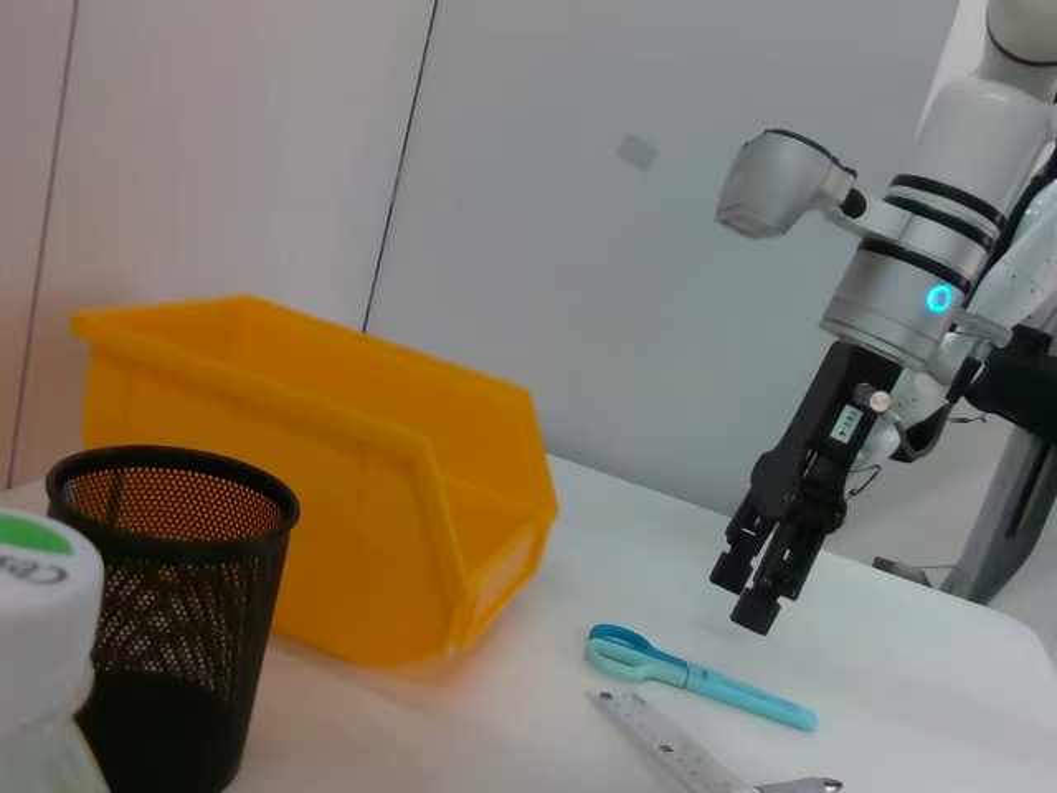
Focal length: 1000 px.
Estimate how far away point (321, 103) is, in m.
0.72
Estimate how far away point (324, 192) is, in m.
0.77
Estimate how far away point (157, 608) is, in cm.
32.5
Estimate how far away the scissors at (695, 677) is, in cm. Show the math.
Real size ≈ 12.5 cm
Opposite edges: (587, 641), (816, 718)
Size in pixels = sqrt((816 - 587)^2 + (718 - 641)^2) = 242 px
Distance = focal length * real size / size in pixels = 1000 * 12.5 / 242 = 51.7 cm
